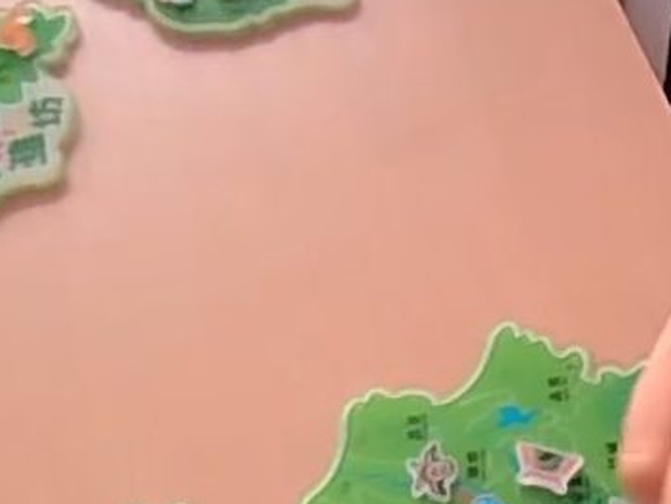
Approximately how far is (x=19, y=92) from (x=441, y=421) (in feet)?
0.622

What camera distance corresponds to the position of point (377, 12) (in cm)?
42.1

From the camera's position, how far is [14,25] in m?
0.424

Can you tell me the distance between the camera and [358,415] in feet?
1.093

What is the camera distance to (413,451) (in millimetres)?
326

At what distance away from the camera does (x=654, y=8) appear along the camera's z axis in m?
1.349

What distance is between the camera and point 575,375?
1.093ft

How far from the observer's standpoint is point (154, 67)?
0.413 m

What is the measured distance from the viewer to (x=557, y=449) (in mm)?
318

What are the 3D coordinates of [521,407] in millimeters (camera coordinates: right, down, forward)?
(55, 46, 330)

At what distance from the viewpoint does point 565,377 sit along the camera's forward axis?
33.3cm

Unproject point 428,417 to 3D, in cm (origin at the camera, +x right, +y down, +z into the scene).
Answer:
(2.7, 4.8, 33.1)

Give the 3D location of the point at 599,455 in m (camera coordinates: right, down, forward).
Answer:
(0.076, 0.058, 0.318)
